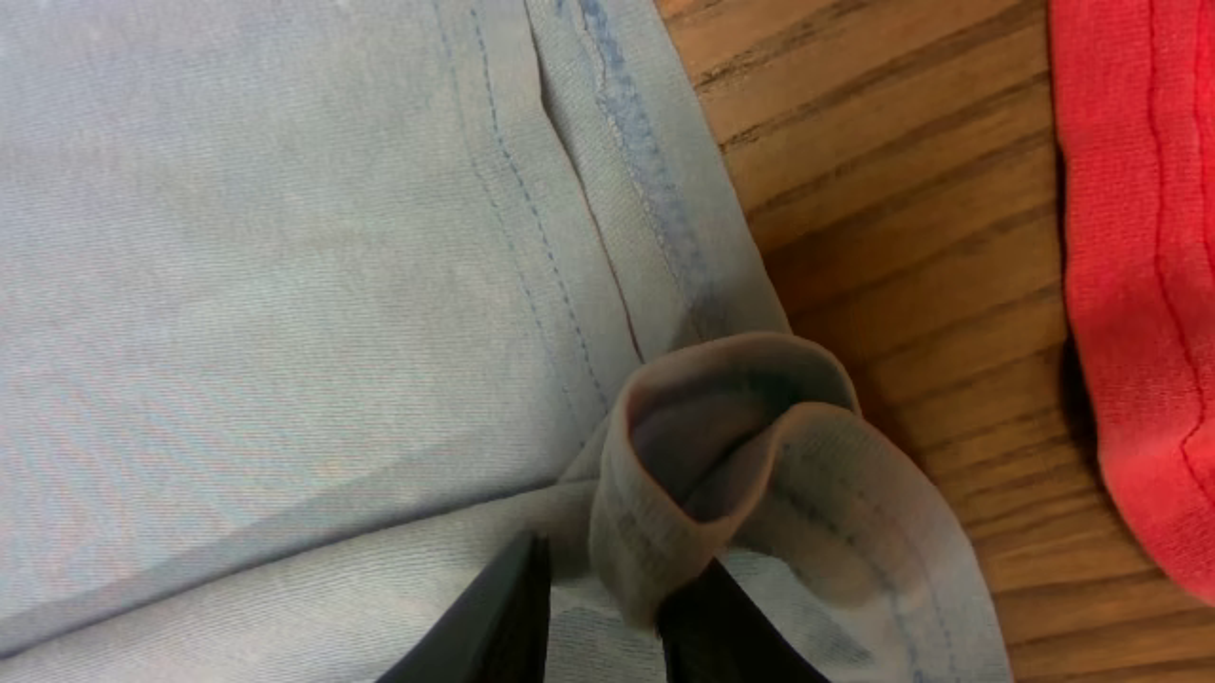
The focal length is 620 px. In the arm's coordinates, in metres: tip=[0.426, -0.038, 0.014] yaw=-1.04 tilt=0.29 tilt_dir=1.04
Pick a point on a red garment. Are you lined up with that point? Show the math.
Red garment: pixel (1132, 44)
Where the gripper would land: (613, 518)
Offset right in the image ≈ 0.074 m
Offset up in the image ≈ 0.078 m
Image right, in the arm's axes = (cos(yaw), sin(yaw)) = (cos(-1.04), sin(-1.04)) = (0.506, -0.862)
Image up, in the arm's axes = (-sin(yaw), cos(yaw)) = (0.862, 0.506)
Move = offset right * image right + offset up * image up = 0.074 * (0.506, -0.862) + 0.078 * (0.862, 0.506) = (0.105, -0.024) m
Target = tip + move = (0.426, -0.038) + (0.105, -0.024) = (0.531, -0.062) m
Length of the move = sqrt(0.105^2 + (-0.024)^2) = 0.108 m
Lined up (within 0.02 m)? 0.108 >= 0.02, so no
